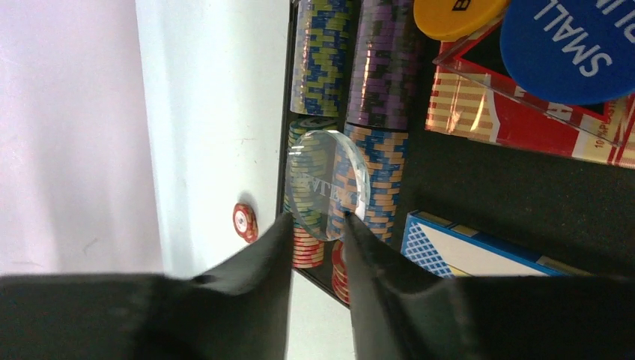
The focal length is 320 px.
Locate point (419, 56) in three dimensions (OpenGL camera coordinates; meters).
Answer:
(0.048, 0.060, -0.155)

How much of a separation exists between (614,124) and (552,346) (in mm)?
105

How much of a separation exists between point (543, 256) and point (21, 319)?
0.153 m

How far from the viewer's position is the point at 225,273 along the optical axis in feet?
0.255

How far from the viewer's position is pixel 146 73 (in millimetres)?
617

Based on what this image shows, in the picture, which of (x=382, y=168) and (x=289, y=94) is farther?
(x=289, y=94)

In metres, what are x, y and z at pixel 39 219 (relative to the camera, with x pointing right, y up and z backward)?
(-0.526, -0.071, -0.596)

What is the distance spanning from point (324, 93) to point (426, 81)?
6.2 centimetres

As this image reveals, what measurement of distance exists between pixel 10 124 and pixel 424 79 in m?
0.715

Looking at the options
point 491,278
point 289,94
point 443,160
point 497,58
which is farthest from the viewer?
point 289,94

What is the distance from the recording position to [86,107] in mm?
628

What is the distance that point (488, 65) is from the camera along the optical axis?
0.122m

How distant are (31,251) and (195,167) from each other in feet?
1.281

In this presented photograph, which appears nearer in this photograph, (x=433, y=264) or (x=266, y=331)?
(x=266, y=331)

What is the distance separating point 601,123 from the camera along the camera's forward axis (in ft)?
0.334

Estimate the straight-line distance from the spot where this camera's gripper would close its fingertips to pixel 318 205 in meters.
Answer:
0.007

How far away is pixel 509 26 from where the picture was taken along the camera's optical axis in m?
0.109

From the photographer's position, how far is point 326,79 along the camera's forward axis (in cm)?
19.3

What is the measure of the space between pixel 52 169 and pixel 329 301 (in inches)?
23.93

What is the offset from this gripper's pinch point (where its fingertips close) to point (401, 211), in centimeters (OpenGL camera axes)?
(4.5, 0.1, -2.6)

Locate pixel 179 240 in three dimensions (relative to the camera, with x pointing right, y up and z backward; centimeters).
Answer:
(-26.1, -10.9, -59.5)

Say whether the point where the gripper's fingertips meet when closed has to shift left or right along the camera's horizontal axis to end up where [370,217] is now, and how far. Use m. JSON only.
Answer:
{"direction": "right", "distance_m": 0.028}

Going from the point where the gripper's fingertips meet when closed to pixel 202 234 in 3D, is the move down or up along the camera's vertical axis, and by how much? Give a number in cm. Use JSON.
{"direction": "down", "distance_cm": 6.7}

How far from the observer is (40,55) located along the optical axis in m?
0.573

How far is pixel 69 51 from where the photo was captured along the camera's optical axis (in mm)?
599

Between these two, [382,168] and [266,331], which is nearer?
[266,331]

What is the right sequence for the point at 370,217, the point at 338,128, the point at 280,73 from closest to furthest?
the point at 370,217
the point at 338,128
the point at 280,73
